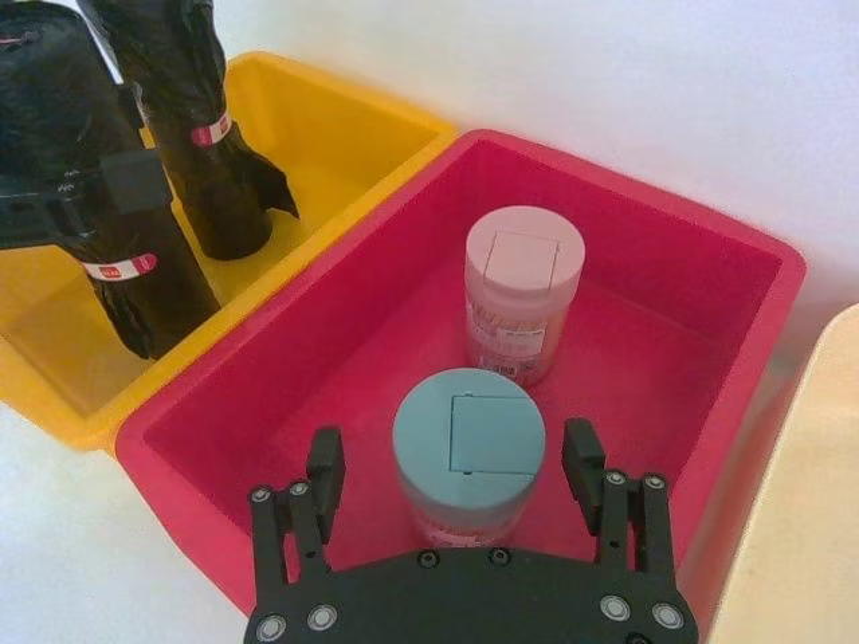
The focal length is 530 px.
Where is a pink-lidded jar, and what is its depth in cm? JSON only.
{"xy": [524, 289], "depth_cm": 20.9}
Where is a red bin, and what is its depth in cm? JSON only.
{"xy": [631, 188], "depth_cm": 26.6}
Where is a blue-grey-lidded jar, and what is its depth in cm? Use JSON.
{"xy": [470, 436], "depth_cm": 16.8}
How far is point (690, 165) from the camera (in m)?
0.25
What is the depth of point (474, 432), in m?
0.17
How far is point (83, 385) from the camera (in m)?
0.28
